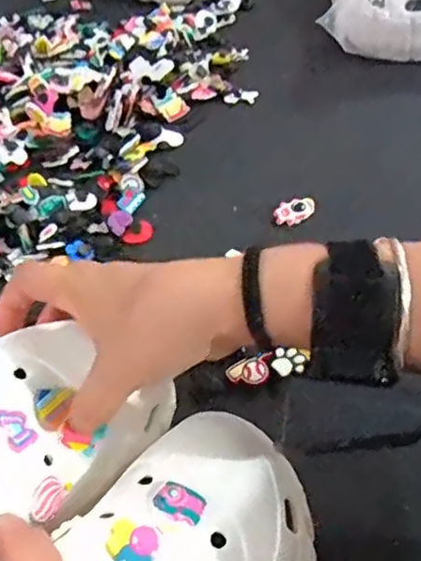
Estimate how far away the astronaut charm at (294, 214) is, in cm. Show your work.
Edge pixels: (273, 218), (315, 206)
Physical size ≈ 3.8 cm
Size in the image = √((315 - 273)² + (218 - 206)²) = 44 px
Focal length ≈ 580 px
Distance = focal length · physical size / size in the image = 580 · 3.8 / 44 = 50.1 cm
